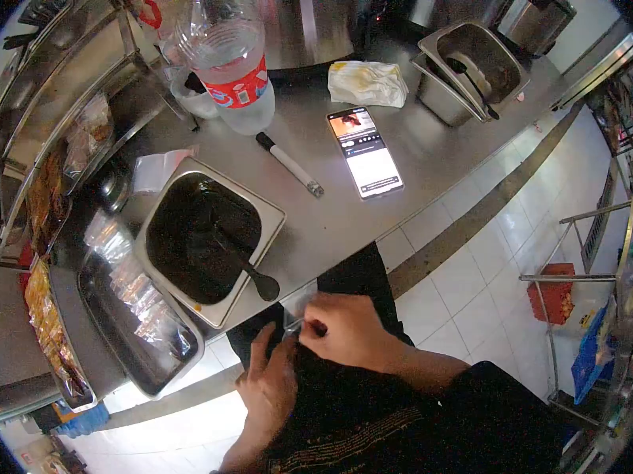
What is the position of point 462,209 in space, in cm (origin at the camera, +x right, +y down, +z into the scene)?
(84.4, -16.0, 122.8)

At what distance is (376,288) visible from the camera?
546mm

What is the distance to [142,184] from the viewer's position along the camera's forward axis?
1.205ft

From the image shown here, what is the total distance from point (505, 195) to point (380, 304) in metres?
1.472

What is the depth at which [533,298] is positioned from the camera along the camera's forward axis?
3.933 ft

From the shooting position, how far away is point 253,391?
0.271 meters

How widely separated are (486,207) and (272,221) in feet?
4.971

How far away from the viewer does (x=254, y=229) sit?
0.881 feet

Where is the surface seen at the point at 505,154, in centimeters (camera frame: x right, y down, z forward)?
(140.6, -60.8, 132.7)

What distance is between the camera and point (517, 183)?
1.325m

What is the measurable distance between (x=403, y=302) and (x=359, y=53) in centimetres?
108.8

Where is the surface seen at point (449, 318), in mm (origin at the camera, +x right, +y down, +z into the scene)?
(746, 460, 1169)

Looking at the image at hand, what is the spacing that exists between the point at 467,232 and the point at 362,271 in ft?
3.460

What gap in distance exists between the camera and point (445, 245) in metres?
1.220

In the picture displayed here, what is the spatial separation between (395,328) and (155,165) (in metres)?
0.599

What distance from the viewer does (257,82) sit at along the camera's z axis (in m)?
0.236

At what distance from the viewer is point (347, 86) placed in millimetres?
368
